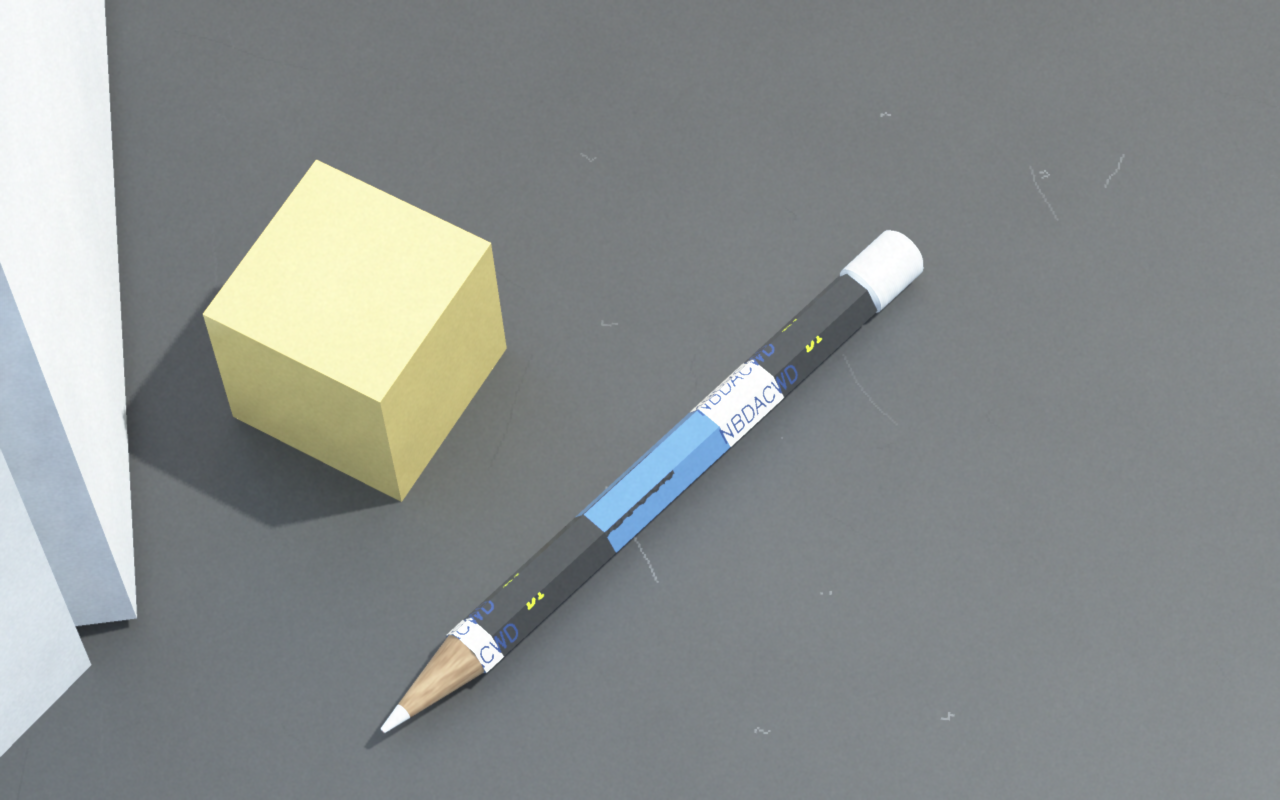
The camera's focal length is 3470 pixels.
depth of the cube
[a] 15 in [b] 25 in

b

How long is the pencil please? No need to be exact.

5 in

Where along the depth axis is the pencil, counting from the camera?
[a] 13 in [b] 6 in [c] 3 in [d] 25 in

d

